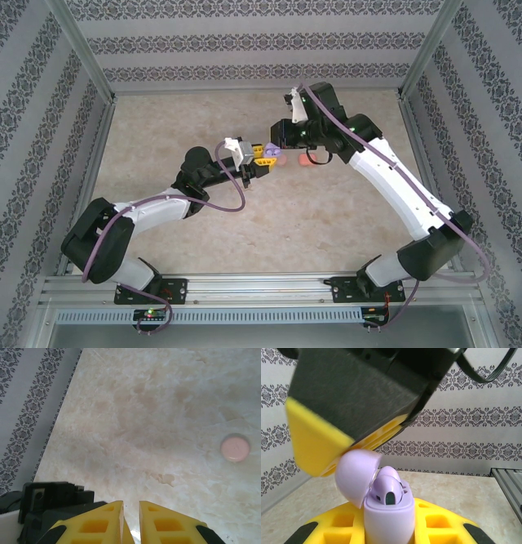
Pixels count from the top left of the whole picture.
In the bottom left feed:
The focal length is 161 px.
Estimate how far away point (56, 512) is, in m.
0.117
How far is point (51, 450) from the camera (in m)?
0.629
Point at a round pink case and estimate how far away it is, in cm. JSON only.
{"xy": [234, 448], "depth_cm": 30.6}
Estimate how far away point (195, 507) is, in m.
0.335
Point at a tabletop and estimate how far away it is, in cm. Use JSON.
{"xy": [163, 409], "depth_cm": 42.6}
